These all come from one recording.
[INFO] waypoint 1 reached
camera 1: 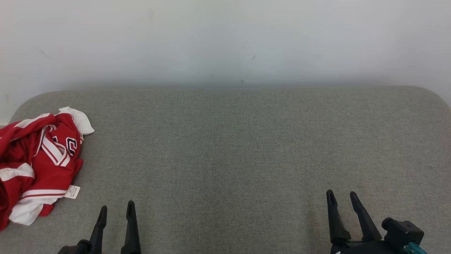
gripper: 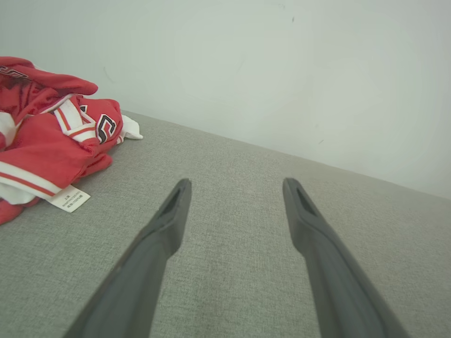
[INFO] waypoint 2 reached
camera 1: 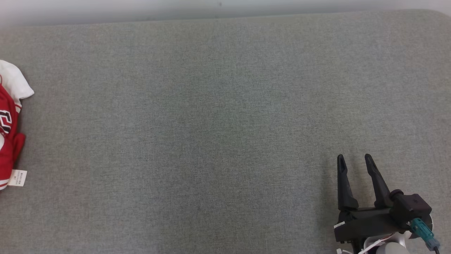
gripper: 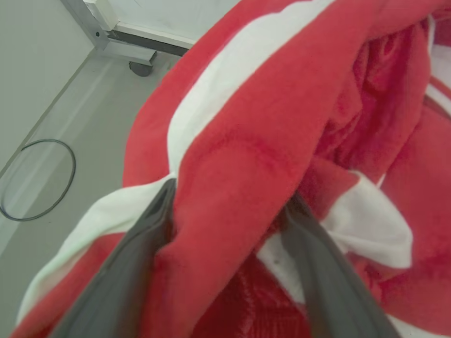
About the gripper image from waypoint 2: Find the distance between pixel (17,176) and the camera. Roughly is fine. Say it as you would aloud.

Sixty centimetres.

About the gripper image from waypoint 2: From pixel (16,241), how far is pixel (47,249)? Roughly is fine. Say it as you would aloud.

Nine centimetres.

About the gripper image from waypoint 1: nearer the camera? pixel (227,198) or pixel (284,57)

Pixel (227,198).

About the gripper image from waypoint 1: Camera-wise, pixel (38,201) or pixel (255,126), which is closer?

Pixel (38,201).

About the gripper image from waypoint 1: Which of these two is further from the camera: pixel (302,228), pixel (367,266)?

Pixel (367,266).

